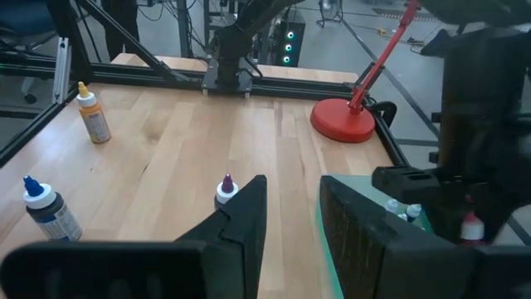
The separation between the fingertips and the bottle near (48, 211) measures 0.341 m.
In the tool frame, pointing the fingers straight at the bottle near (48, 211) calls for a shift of 0.266 m left and 0.124 m down.
